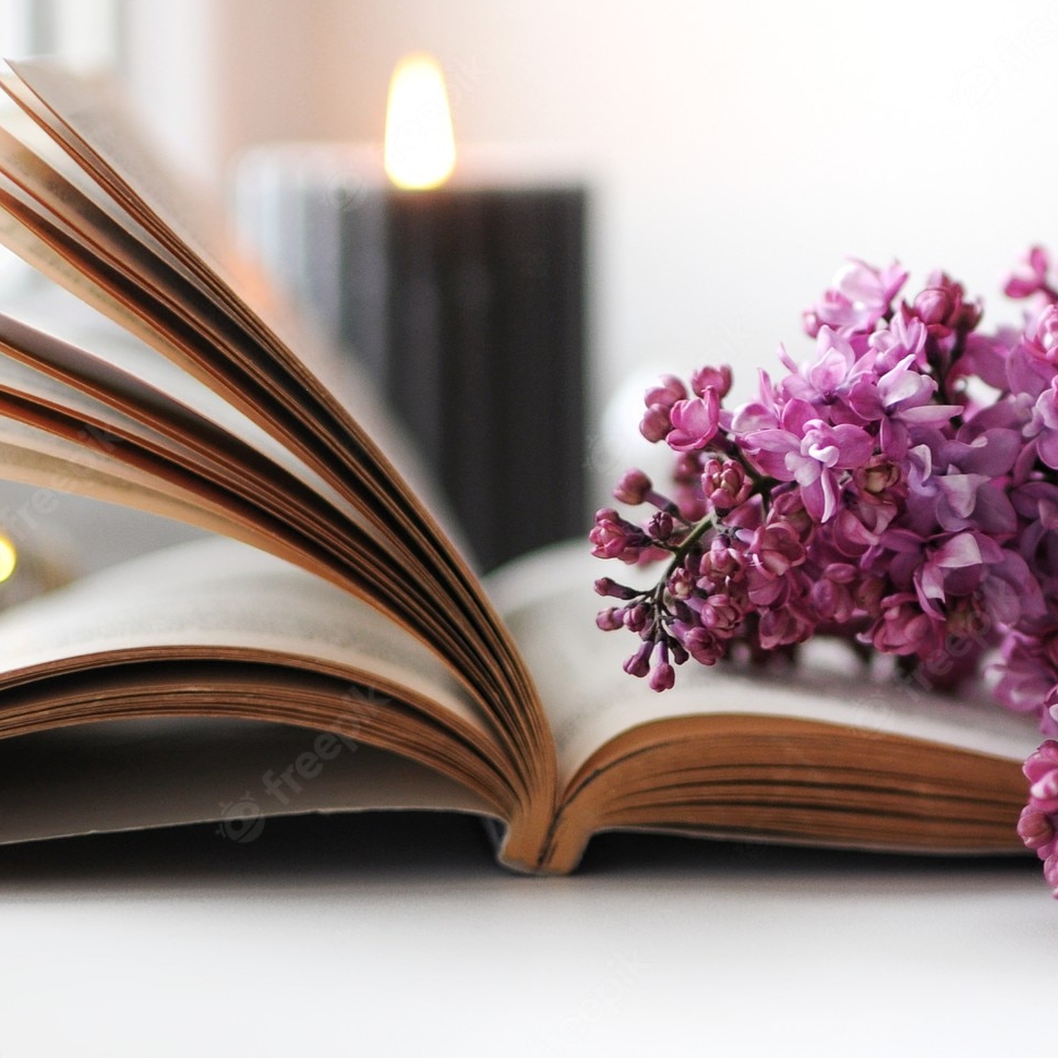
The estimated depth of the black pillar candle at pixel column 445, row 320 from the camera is 463 mm.
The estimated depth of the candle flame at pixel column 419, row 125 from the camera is 457 mm.
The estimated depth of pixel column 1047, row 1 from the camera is 555 mm.
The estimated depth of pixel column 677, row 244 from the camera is 586 mm.
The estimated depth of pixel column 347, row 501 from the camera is 277 mm.
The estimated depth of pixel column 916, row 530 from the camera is 267 mm.
